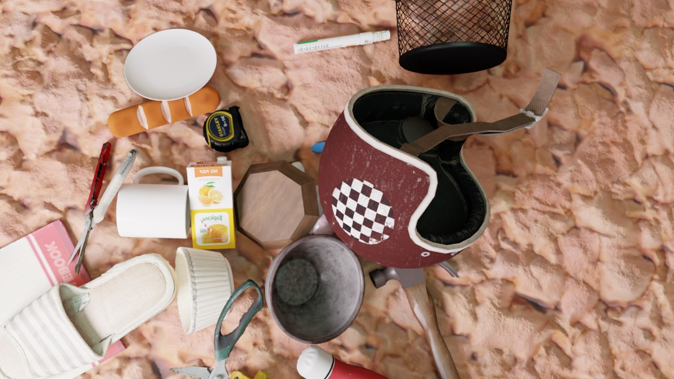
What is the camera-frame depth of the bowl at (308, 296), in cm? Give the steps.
Edges: (314, 234), (314, 344)
Physical size across the view ≈ 14.9 cm
Size in the image = 344 − 234 = 110 px
Focal length ≈ 570 px
Distance from the camera = focal length × physical size / size in the image = 570 × 14.9 / 110 = 77.2 cm
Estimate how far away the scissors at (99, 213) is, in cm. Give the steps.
Edges: (121, 163), (78, 274)
Physical size across the view ≈ 16.1 cm
Size in the image = √((121 − 78)² + (274 − 163)²) = 119 px
Distance from the camera = focal length × physical size / size in the image = 570 × 16.1 / 119 = 77.1 cm
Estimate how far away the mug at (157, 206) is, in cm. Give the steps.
Edges: (116, 202), (188, 202)
Physical size across the view ≈ 10.1 cm
Size in the image = 188 − 116 = 72 px
Distance from the camera = focal length × physical size / size in the image = 570 × 10.1 / 72 = 80.0 cm
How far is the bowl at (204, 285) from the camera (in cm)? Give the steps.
Edges: (184, 246), (190, 333)
Physical size across the view ≈ 11.7 cm
Size in the image = √((190 − 184)² + (333 − 246)²) = 87 px
Distance from the camera = focal length × physical size / size in the image = 570 × 11.7 / 87 = 76.7 cm
